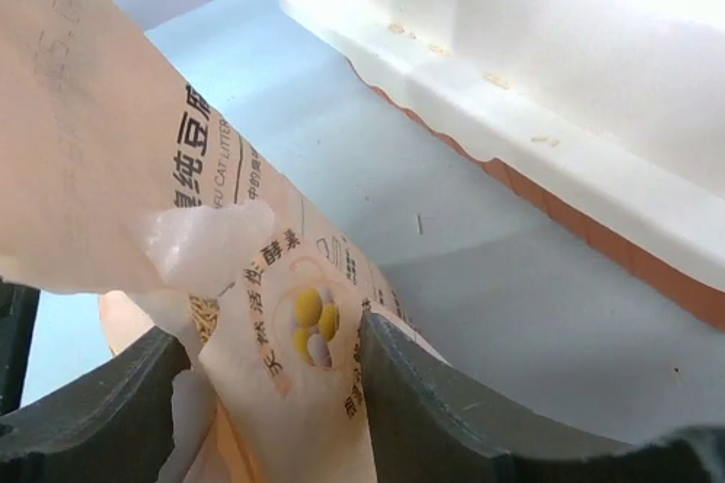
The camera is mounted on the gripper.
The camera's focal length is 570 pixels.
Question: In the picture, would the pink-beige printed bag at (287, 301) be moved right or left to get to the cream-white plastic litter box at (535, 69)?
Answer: right

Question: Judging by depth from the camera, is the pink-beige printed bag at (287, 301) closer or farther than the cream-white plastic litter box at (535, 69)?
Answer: closer

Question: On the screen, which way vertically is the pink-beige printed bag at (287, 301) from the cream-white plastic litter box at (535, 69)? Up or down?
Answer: down

